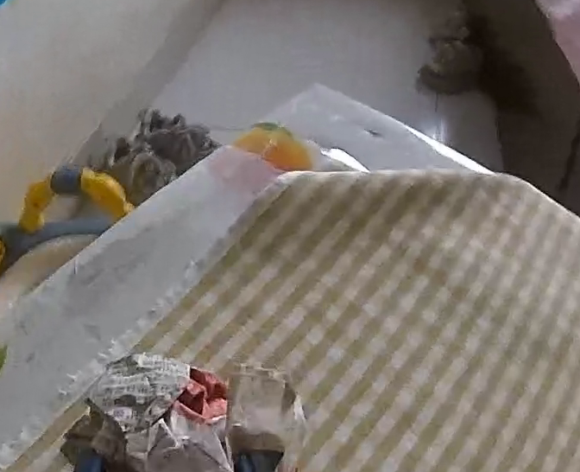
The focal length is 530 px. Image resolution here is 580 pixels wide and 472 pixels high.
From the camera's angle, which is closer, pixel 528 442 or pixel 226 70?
pixel 528 442

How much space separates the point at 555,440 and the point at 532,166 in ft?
2.395

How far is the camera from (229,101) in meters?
1.082

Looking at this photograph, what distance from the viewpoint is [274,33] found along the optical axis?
1317 millimetres

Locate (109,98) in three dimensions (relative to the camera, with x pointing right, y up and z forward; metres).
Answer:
(-0.311, 0.256, 0.899)

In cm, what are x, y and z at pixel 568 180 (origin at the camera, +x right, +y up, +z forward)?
(36.1, 8.6, 61.8)

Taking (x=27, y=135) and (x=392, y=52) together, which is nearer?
(x=27, y=135)

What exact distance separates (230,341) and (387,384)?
0.058m

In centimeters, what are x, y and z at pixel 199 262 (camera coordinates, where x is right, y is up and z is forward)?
(-3.6, -1.0, 21.0)

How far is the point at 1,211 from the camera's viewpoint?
638 millimetres

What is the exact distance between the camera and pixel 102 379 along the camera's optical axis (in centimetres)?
11.3

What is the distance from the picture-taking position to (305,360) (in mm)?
184

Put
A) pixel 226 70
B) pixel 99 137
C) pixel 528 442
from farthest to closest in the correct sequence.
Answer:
pixel 226 70, pixel 99 137, pixel 528 442

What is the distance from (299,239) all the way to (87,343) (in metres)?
0.093

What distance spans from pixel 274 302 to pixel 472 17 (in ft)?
4.425

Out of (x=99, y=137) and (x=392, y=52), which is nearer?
(x=99, y=137)

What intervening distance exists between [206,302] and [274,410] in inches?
3.36

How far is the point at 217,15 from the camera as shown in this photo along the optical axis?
1.373 metres

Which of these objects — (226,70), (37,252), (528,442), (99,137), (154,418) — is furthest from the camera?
(226,70)

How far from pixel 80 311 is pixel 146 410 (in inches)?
4.03

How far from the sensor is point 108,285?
0.202 meters

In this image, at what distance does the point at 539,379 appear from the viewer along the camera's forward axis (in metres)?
0.185

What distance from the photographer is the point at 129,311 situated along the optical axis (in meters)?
0.194
